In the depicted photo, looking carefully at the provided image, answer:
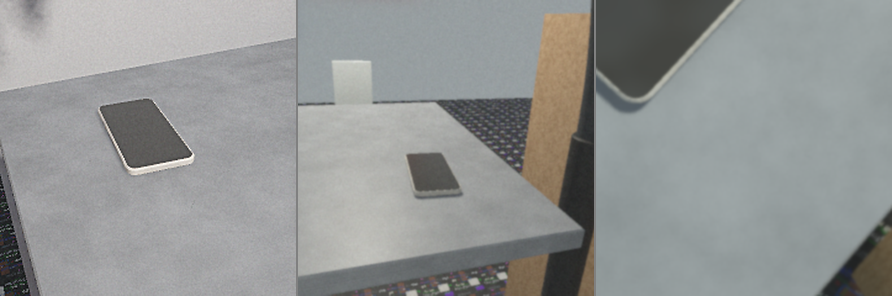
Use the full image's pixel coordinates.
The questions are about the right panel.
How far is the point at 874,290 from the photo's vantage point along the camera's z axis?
1.261 meters

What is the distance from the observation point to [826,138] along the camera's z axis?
38.3 centimetres

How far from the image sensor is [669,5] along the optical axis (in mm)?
359

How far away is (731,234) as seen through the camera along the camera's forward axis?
38.8cm
